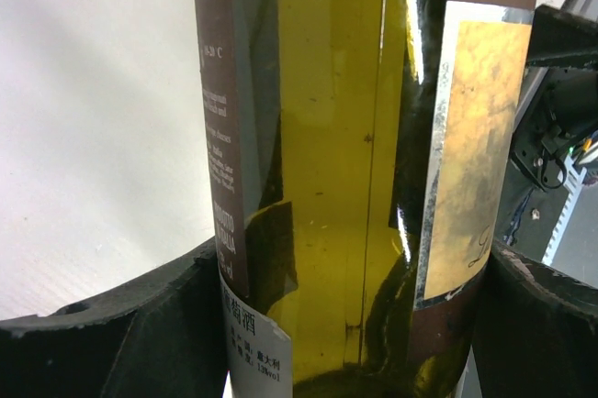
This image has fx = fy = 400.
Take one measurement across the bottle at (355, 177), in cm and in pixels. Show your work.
Actual size ≈ 6.3 cm
Endpoints: (211, 177), (502, 177)
Apparent size = 502 - 211 = 291 px
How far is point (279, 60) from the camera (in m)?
0.069
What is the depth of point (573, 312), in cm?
6.7
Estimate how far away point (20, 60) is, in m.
0.220
